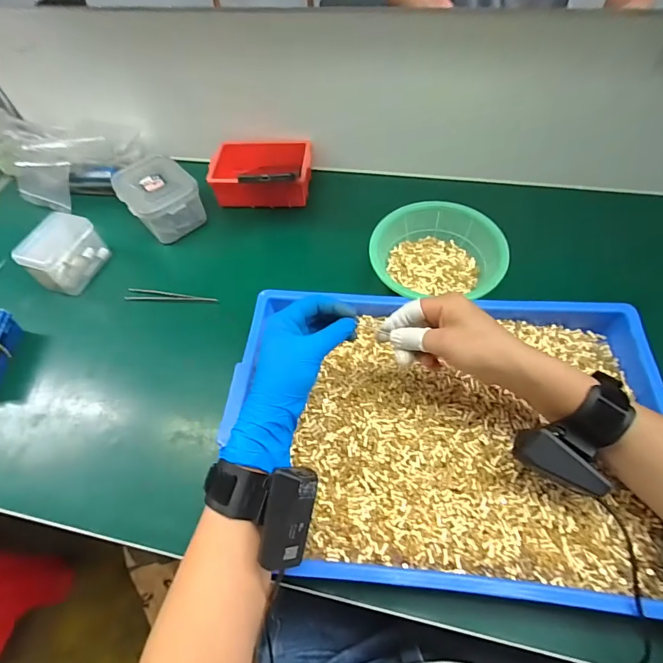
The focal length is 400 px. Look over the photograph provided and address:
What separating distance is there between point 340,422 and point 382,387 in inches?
2.33

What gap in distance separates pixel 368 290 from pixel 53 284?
443 millimetres

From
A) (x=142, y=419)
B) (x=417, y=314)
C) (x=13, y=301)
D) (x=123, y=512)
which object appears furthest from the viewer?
(x=13, y=301)

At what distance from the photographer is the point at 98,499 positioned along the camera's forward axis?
39.9 centimetres

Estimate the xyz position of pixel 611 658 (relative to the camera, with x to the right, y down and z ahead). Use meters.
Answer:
(0.222, 0.260, 0.314)

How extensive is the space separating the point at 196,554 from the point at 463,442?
250mm

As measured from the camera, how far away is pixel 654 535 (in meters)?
0.342

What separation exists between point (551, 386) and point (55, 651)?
135.5 centimetres

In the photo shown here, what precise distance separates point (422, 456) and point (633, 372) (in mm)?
245

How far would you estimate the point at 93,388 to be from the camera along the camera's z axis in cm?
47.9

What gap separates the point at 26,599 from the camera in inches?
38.77

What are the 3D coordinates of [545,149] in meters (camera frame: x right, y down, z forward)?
(0.498, -0.423, 0.920)

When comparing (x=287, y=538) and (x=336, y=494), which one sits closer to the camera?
(x=287, y=538)

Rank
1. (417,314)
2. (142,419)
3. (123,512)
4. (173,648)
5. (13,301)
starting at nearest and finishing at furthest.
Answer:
(173,648) < (417,314) < (123,512) < (142,419) < (13,301)

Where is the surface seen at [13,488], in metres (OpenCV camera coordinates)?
(-0.328, 0.161, 0.407)

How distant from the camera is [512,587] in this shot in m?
0.311

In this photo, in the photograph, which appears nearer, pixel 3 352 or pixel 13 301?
pixel 3 352

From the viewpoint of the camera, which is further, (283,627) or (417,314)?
(283,627)

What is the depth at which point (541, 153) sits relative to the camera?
0.928 meters

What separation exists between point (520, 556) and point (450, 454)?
0.095 metres

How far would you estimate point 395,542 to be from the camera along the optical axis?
1.105 feet

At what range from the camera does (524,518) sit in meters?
0.345

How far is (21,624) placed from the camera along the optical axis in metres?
1.001
